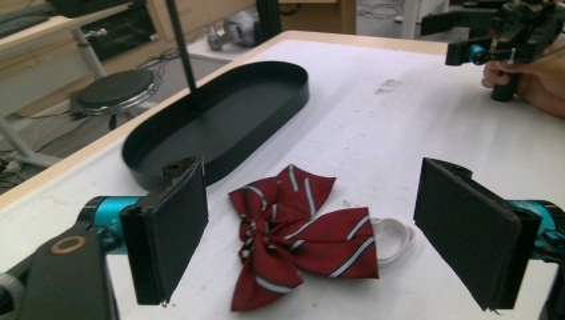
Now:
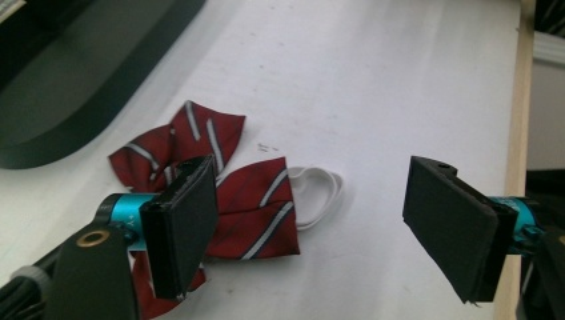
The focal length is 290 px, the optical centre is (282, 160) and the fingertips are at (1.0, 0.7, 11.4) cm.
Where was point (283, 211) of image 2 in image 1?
[366, 243]
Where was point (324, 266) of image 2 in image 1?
[398, 298]
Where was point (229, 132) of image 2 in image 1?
[321, 188]
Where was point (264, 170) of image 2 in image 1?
[351, 214]
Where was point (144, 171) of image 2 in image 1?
[257, 205]
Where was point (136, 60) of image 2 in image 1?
[257, 133]
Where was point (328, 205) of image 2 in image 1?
[402, 249]
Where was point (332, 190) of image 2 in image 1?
[404, 239]
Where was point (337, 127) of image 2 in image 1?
[408, 196]
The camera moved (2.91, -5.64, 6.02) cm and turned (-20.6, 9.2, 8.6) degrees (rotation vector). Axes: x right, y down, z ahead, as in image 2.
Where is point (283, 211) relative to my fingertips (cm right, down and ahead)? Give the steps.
Same point in image 1: (366, 243)
Lens distortion: small
With the camera's turn undone = (366, 243) rotated by (20.6, -9.2, -8.6) degrees = (318, 127)
Shift in y = 127 - 211 = -84 px
Pixels from centre = 127 - 160 = -33 px
Depth = (focal length * move down - pixels from centre * move ahead) / shift = (290 * (-5.64) - (-33) * 6.02) / (-84) = (-1635.6 - (-198.66)) / (-84) = -1436.94 / (-84) = 17.1 cm
Right of the camera = (x - centre x) * depth / focal length = (283 - 282) * 17.1 / 290 = 0.1 cm
Down from the camera = (y - centre y) * depth / focal length = (211 - 160) * 17.1 / 290 = 3.0 cm
From the fingertips = (right, down, depth) - fingertips = (0.1, 3.0, 17.1) - (1.0, 0.7, 11.4) = (-0.9, 2.3, 5.7) cm
Between the fingers? no
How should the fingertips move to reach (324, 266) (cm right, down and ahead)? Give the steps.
Same point in image 1: (398, 298)
Lens distortion: small
With the camera's turn undone = (398, 298) rotated by (20.6, -9.2, -8.6) degrees = (349, 168)
Shift in y = 168 - 266 = -98 px
Pixels from centre = 168 - 160 = 8 px
Depth = (focal length * move down - pixels from centre * move ahead) / shift = (290 * (-5.64) - 8 * 6.02) / (-98) = (-1635.6 - 48.16) / (-98) = -1683.76 / (-98) = 17.2 cm
Right of the camera = (x - centre x) * depth / focal length = (324 - 282) * 17.2 / 290 = 2.5 cm
Down from the camera = (y - centre y) * depth / focal length = (266 - 160) * 17.2 / 290 = 6.3 cm
From the fingertips = (right, down, depth) - fingertips = (2.5, 6.3, 17.2) - (1.0, 0.7, 11.4) = (1.5, 5.6, 5.8) cm
Between the fingers? no
